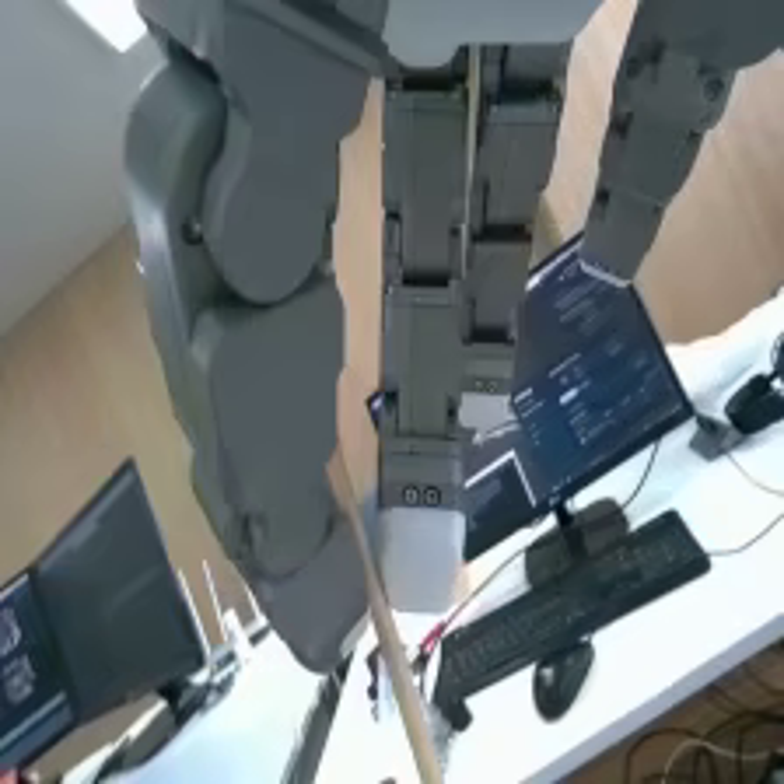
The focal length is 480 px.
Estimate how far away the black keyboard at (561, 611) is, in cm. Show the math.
True size ≈ 42.3 cm
Edge pixels: (439, 680), (690, 540)
Apparent size = √((690 − 439)² + (680 − 540)²) = 287 px
Depth = focal length × true size ÷ apparent size = 480 × 42.3 ÷ 287 = 70.7 cm
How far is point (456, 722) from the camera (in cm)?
69.1
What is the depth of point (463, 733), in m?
0.680
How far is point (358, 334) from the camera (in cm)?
268.9
